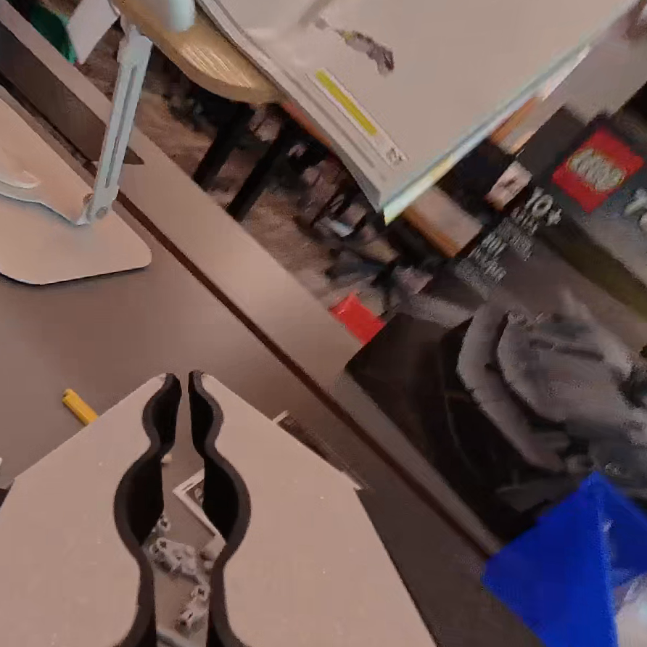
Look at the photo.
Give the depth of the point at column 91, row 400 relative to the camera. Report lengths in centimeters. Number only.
30.1
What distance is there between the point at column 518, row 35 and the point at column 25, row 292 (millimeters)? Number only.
290
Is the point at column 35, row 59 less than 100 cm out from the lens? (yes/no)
yes
